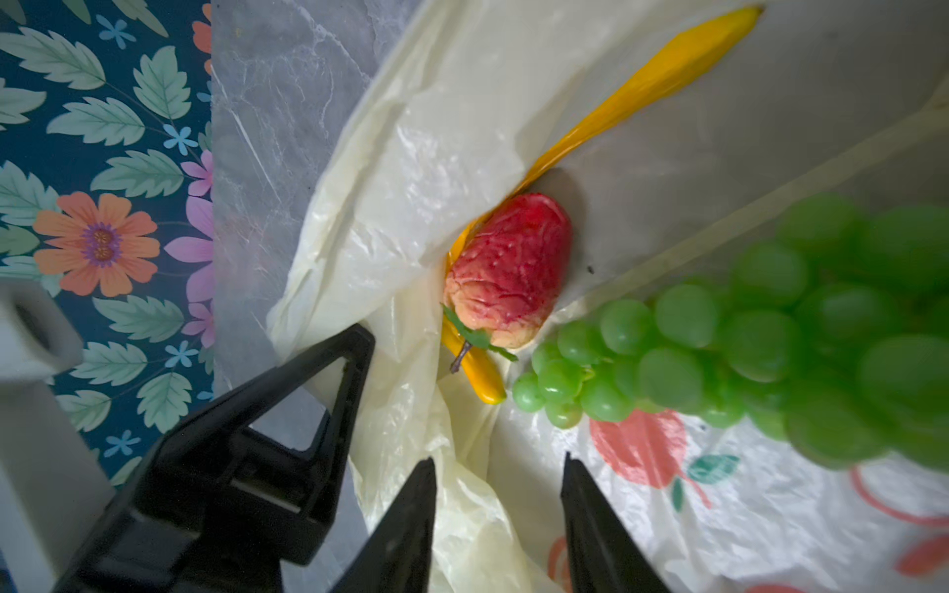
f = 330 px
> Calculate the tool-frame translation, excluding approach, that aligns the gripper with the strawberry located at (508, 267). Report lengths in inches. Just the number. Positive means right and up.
0.3, 1.3
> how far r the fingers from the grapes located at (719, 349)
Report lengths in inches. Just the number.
2.9
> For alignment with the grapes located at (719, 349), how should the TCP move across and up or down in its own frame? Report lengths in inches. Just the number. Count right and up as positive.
2.6, 1.2
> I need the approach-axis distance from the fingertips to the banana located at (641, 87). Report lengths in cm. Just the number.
8.3
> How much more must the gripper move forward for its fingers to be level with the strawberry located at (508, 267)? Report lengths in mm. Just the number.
65
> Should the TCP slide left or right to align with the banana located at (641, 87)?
right
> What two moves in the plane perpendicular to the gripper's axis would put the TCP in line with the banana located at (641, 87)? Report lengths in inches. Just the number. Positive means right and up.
2.2, 3.8
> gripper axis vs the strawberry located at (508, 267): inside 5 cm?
Yep
